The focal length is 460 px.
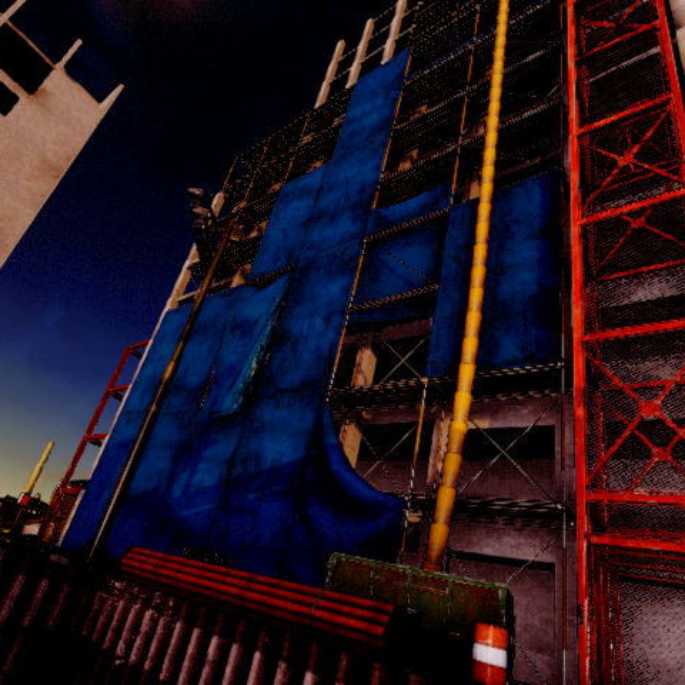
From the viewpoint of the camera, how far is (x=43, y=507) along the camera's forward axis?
33.1 feet

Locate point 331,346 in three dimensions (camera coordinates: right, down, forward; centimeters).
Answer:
(-49, 21, 1888)

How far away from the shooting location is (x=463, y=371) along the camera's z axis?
13.8 m

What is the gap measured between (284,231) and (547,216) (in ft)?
48.1

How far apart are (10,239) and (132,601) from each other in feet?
102

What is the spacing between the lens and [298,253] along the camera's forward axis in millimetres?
24565

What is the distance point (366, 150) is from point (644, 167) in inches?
603

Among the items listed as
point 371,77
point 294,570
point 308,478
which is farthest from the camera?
point 371,77

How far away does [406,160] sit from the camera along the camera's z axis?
26.9 meters

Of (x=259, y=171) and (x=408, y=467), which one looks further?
(x=259, y=171)

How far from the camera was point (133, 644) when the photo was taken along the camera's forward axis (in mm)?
7897

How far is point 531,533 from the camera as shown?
12.8 m

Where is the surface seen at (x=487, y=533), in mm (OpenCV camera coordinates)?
(4212, 5622, 13342)

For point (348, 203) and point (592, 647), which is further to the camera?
point (348, 203)

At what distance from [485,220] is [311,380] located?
8634 millimetres

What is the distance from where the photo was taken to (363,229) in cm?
2233

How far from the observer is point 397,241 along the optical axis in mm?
21016

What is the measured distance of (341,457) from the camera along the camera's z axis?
14.7m

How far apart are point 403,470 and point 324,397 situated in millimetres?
5972

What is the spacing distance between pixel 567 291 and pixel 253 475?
42.6ft

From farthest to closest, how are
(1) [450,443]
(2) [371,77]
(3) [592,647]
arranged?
(2) [371,77]
(1) [450,443]
(3) [592,647]

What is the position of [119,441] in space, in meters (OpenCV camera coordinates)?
(-12.82, 5.70, 24.67)

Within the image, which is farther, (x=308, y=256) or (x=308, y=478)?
(x=308, y=256)
